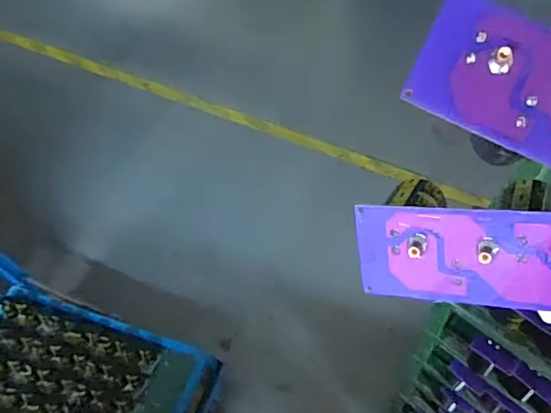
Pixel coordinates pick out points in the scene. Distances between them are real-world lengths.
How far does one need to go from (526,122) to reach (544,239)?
0.189ft

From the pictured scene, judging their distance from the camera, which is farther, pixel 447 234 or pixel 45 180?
pixel 45 180

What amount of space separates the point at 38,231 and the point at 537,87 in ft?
6.041

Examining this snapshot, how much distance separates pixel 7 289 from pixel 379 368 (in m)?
0.971

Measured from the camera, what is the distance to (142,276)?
1.734m

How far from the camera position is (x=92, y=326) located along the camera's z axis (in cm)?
132.4

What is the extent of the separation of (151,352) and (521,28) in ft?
3.962

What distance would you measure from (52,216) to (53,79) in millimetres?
577

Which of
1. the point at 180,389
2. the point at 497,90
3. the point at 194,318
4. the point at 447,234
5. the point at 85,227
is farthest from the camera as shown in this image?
the point at 85,227

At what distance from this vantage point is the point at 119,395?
1241mm

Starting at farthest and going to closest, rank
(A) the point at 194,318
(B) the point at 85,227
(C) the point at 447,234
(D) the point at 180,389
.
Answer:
1. (B) the point at 85,227
2. (A) the point at 194,318
3. (D) the point at 180,389
4. (C) the point at 447,234

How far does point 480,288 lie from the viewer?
26.3cm

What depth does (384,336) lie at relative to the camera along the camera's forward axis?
1.368 m

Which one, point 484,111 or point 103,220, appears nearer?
point 484,111

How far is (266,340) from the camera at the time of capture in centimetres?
153.9

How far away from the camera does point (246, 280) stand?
1.744 m

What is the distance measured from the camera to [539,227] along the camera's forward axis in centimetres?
23.9

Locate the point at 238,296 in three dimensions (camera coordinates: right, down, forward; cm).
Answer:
(-11.3, 28.6, 169.7)

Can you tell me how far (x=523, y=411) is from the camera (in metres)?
0.615

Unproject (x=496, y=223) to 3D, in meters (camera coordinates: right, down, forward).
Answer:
(0.107, 0.008, 0.248)

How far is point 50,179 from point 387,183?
1170 mm

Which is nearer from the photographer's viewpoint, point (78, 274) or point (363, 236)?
point (363, 236)

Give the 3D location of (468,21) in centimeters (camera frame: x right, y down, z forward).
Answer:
(8.5, -8.1, 23.0)
